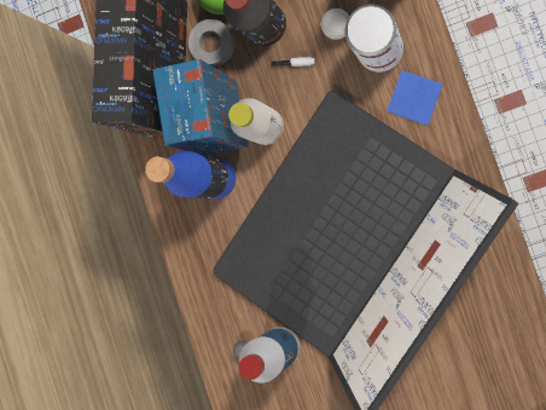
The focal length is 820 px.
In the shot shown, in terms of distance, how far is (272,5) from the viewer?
109.4cm

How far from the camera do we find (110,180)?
181.3 centimetres

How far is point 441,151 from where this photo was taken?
3.682 ft

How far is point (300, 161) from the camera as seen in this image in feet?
3.79

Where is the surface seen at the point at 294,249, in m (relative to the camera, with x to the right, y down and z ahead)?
(0.030, 0.063, 1.156)

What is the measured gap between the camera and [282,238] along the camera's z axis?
3.809ft

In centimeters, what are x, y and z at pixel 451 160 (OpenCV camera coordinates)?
(24.7, -6.2, 111.9)

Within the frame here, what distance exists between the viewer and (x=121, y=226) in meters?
1.78

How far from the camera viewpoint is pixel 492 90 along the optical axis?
181.4 cm

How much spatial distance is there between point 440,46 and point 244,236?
384mm

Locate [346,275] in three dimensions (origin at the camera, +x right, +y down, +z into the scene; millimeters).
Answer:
(102, 98, 1137)

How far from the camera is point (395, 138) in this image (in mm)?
1125

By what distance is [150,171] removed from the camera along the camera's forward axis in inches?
38.39
